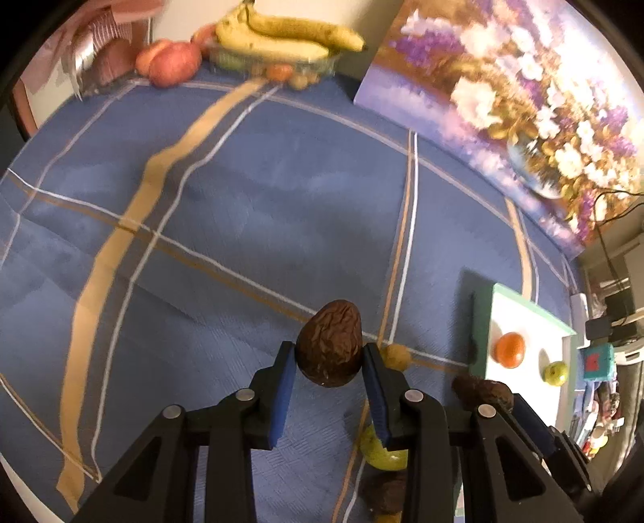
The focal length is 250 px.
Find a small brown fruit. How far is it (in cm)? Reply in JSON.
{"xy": [329, 342], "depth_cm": 10.5}
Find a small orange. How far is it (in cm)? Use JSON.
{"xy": [510, 345], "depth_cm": 18.7}
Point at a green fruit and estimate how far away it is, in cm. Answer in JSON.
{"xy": [385, 460], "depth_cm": 12.4}
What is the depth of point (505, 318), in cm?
22.8
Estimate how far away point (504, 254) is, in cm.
25.7
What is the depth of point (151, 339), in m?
0.13
